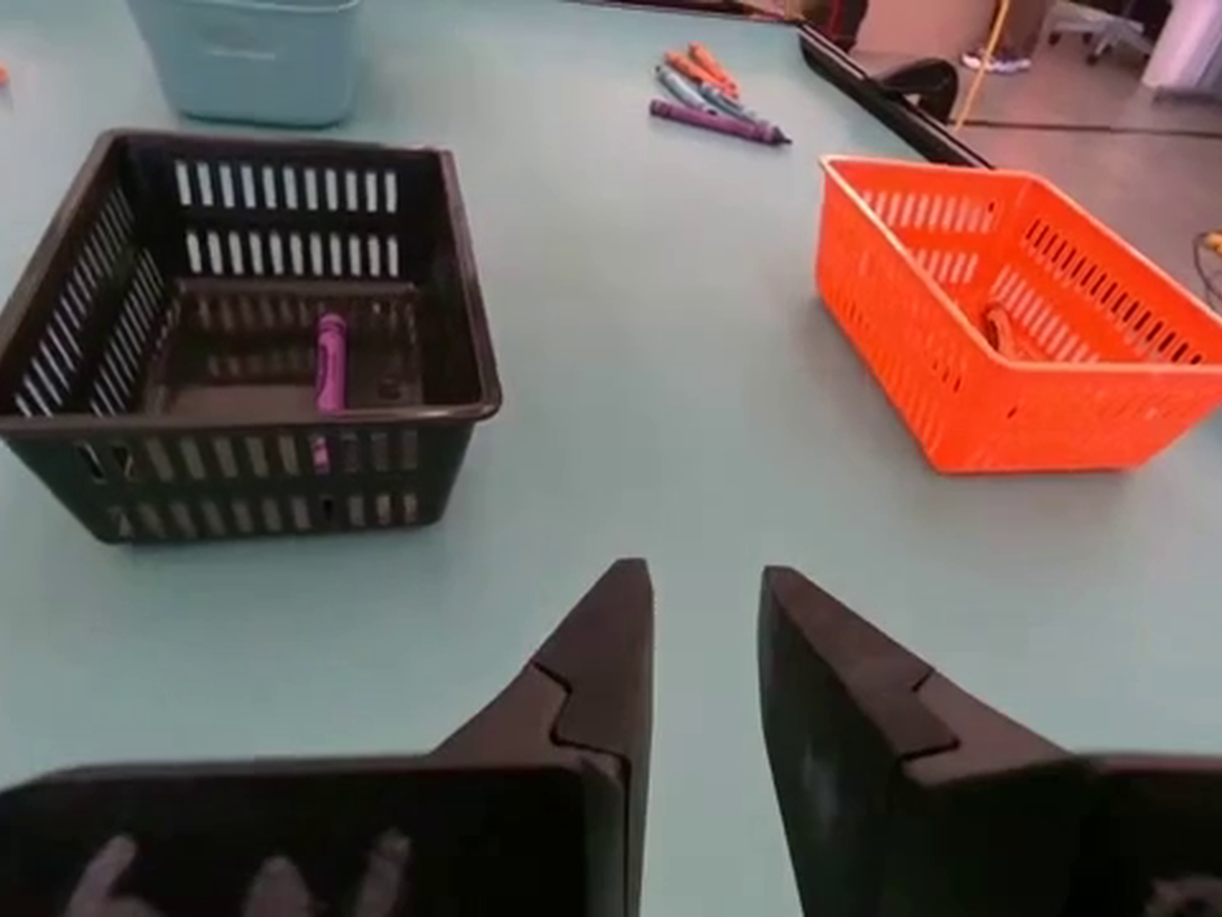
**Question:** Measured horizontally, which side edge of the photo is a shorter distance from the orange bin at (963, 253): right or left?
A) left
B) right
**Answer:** B)

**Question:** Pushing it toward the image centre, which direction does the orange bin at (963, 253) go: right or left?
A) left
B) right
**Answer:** A)

